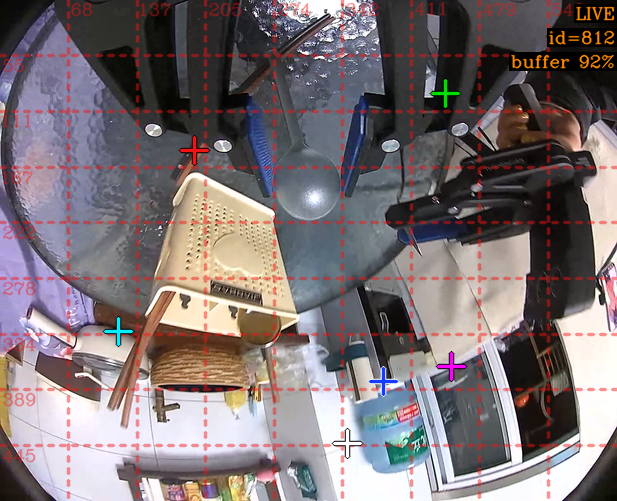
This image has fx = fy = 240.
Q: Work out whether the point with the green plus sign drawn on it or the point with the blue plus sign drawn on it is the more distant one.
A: point with the blue plus sign drawn on it
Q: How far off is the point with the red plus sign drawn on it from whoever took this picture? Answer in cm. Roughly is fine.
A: 22
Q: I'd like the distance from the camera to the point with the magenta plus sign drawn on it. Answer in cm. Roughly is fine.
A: 90
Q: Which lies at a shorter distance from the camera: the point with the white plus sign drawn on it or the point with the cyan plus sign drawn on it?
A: point with the cyan plus sign drawn on it
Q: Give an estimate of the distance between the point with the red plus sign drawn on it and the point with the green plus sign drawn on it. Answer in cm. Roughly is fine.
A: 24
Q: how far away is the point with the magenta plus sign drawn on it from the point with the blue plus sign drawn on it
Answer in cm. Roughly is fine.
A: 44
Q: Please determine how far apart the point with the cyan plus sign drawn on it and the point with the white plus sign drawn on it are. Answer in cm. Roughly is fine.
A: 95
